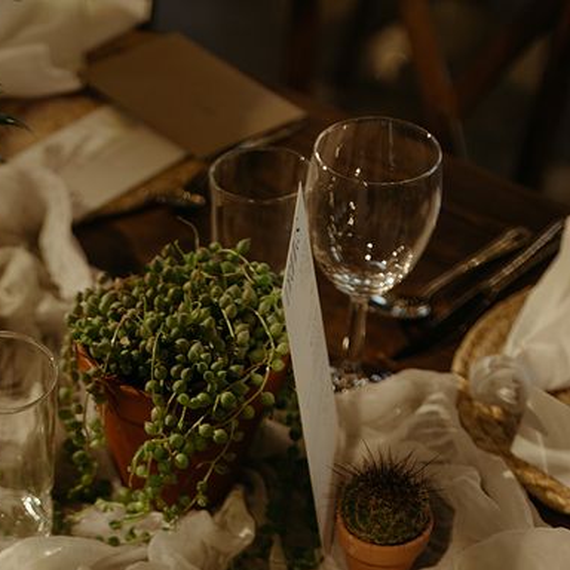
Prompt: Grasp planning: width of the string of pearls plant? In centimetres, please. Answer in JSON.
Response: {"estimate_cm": 15}

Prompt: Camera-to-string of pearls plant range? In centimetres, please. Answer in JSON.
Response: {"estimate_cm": 110}

